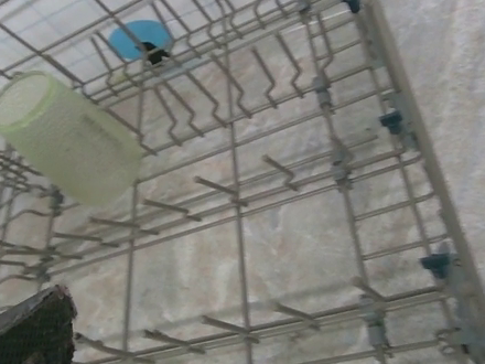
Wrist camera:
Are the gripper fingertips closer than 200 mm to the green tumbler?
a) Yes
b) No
b) No
